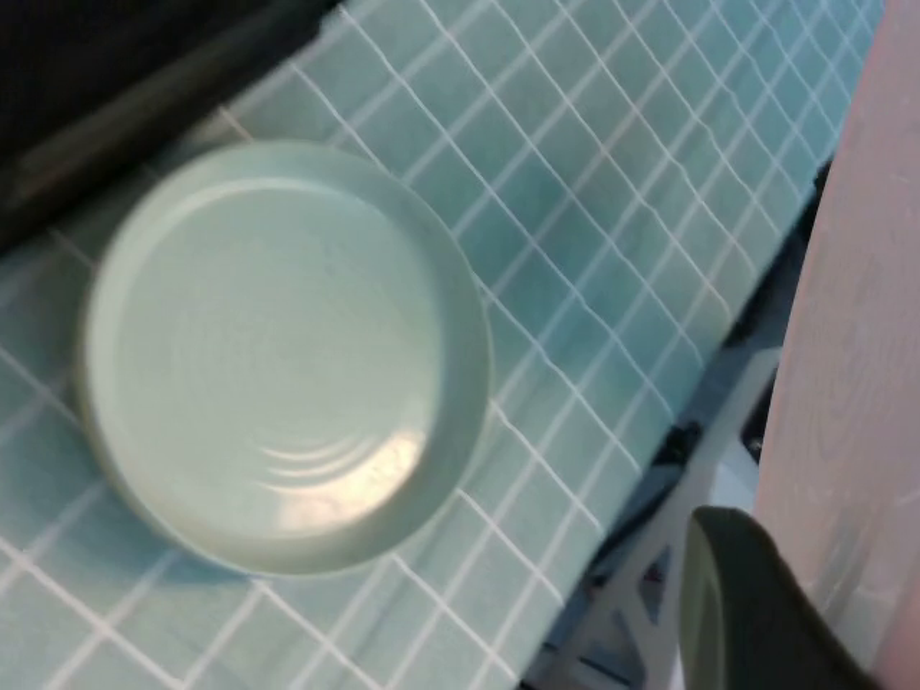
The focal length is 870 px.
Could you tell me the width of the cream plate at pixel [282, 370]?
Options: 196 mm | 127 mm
196 mm
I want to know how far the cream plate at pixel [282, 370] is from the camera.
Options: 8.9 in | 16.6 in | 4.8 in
16.6 in
